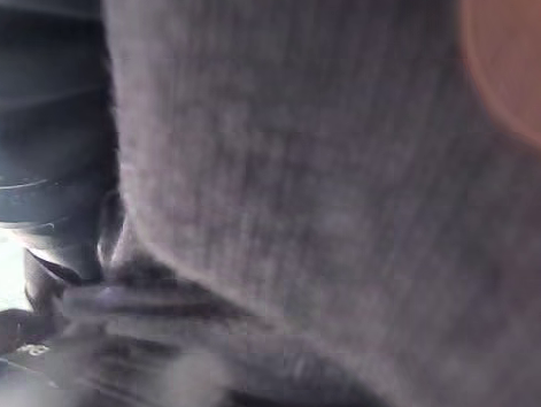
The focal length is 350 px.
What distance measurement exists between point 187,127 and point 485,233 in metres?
0.073

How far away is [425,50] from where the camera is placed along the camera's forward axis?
2.67 inches

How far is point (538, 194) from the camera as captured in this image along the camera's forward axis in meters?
0.072

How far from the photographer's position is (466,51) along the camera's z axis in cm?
6.7

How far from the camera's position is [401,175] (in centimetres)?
8.0

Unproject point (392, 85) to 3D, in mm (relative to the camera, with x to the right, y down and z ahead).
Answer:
(24, -23, 72)

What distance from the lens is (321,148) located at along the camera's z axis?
82 millimetres

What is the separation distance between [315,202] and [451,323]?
0.143 feet

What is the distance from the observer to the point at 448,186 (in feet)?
0.260

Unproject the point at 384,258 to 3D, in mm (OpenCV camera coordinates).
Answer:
(28, 14, 90)

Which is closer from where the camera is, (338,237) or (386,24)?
(386,24)

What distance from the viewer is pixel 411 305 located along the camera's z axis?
3.64 inches

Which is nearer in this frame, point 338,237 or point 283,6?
point 283,6

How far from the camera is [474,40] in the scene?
67 millimetres

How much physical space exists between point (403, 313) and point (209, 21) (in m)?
0.085

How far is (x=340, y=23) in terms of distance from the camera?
6.7 cm

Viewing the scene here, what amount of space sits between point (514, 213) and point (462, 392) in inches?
1.97

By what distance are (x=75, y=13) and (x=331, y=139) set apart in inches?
2.39

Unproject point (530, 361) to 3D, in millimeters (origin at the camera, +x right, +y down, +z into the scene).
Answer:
(57, 35, 82)
